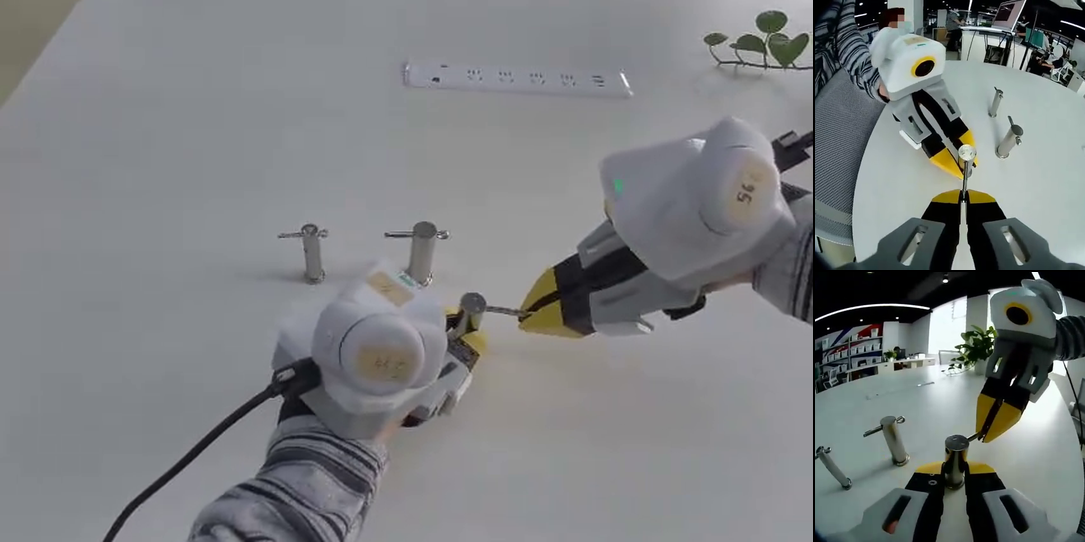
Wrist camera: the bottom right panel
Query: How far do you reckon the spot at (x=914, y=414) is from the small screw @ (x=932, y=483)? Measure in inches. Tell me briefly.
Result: I get 8.1 inches.
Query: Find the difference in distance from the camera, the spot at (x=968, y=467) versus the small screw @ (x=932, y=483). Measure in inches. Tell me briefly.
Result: The spot at (x=968, y=467) is 1.0 inches farther back.
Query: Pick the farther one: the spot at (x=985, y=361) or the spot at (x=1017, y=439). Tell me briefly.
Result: Looks like the spot at (x=985, y=361).
